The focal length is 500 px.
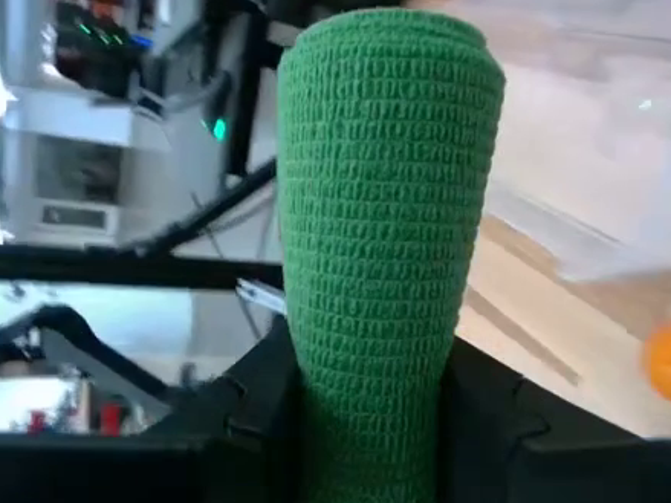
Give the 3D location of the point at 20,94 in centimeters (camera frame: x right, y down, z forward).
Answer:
(-267.5, -133.7, 405.2)

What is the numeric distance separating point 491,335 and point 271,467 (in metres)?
0.374

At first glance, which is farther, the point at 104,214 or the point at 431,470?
the point at 104,214

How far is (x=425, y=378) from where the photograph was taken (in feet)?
0.259

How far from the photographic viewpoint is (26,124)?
4159mm

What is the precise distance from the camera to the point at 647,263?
305 millimetres

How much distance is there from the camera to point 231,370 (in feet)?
0.248

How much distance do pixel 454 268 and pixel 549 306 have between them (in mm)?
318

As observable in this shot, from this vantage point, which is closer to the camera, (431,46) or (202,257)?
(431,46)

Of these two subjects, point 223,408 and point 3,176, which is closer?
point 223,408

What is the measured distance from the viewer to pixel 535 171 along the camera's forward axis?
14.97 inches

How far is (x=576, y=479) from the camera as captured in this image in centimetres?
4.9

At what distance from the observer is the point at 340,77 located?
0.069m

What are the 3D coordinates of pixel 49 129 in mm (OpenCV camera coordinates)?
(-2524, -1079, 4234)

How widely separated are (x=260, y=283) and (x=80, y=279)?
8.52 inches

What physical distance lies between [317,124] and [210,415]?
4.2cm

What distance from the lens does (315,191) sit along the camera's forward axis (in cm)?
7.4

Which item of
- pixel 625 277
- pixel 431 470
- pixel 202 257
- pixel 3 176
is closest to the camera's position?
pixel 431 470

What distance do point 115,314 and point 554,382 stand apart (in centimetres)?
432.7

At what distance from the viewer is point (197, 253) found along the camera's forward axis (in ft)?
2.042

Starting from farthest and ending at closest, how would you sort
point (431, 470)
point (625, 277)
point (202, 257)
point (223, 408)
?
point (202, 257)
point (625, 277)
point (431, 470)
point (223, 408)

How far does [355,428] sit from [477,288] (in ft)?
1.206

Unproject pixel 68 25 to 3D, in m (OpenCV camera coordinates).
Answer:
(-2.076, -1.755, 3.718)
